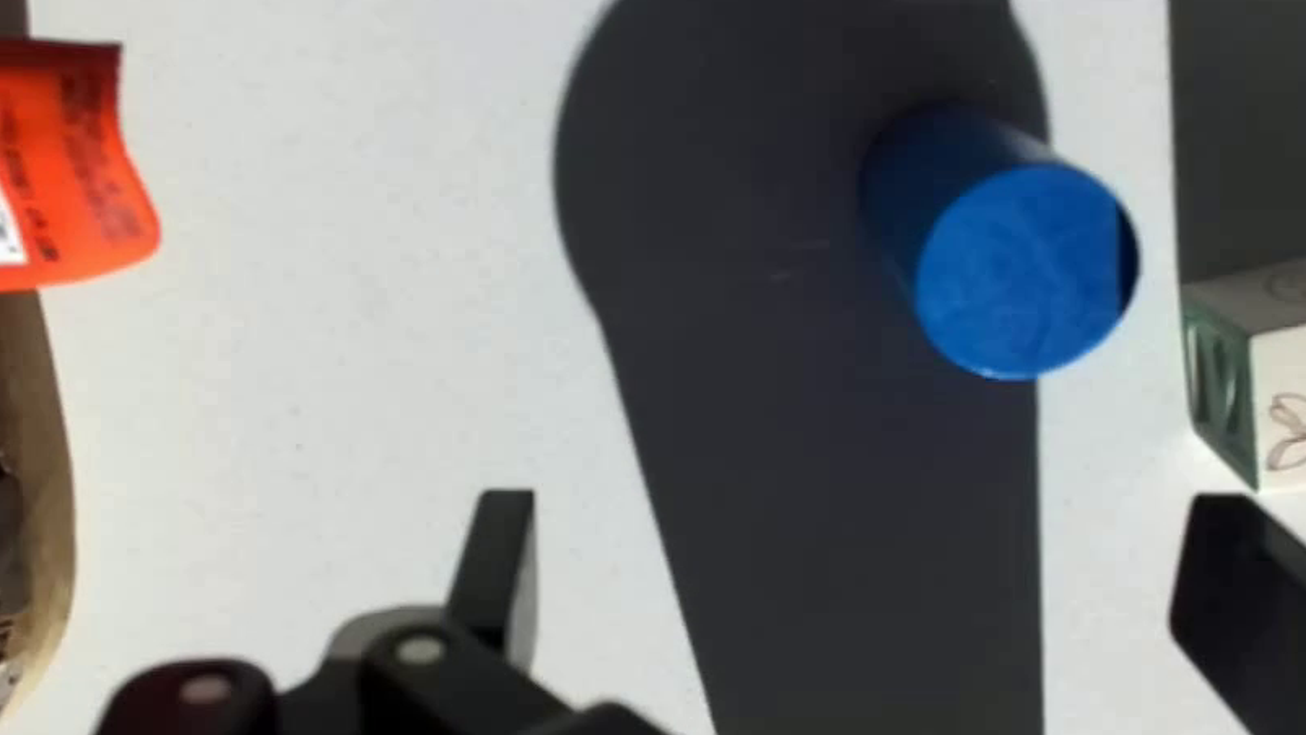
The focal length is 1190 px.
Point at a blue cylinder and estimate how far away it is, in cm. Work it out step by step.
Location: (1001, 228)
Edges: (902, 285), (1095, 179)
Size in pixels = sqrt((1095 - 902)**2 + (285 - 179)**2) = 220 px
Actual size ~ 2.7 cm
Distance = focal length * actual size / size in pixels = 1190 * 2.7 / 220 = 14.6 cm
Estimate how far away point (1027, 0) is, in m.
0.201
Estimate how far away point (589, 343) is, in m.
0.226
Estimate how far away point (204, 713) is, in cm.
10.3
